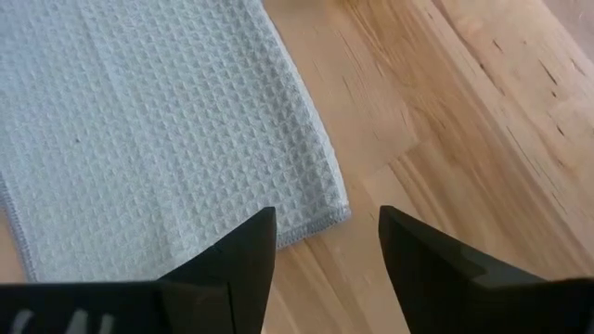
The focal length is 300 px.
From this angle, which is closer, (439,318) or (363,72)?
(439,318)

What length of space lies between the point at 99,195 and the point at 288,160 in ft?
0.39

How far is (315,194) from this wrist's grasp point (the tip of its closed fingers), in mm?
58

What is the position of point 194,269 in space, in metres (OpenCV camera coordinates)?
(-0.022, 0.021, 0.062)

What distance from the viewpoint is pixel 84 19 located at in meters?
0.19

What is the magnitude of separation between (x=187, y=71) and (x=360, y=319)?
172 mm

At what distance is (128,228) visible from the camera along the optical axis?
17.8cm

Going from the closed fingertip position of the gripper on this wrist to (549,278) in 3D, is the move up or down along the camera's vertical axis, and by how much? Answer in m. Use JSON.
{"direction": "down", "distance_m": 0.038}

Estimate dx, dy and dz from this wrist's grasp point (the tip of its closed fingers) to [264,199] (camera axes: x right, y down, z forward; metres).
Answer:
(-0.031, -0.001, 0.061)

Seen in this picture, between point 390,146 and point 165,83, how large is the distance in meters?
0.14

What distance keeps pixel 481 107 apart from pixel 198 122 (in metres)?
0.16

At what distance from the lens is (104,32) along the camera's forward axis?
7.44 inches

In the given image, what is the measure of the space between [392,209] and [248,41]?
0.13m

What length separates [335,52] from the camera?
17.1 centimetres

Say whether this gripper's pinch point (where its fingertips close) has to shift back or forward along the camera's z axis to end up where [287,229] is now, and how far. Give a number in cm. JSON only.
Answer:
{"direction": "forward", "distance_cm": 5.8}

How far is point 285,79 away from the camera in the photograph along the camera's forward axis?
17.3cm

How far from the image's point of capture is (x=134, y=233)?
177 millimetres

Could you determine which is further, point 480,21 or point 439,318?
point 480,21

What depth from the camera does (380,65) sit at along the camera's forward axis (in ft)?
0.55

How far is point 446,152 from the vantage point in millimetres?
161

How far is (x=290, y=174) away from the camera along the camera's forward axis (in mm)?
169

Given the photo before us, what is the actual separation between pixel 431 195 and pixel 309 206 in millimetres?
65

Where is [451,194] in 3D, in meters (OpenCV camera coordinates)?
(0.079, 0.014, 0.159)

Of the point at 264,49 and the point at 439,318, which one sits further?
the point at 264,49

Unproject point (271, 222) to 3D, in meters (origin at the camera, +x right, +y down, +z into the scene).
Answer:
(-0.009, 0.016, 0.092)
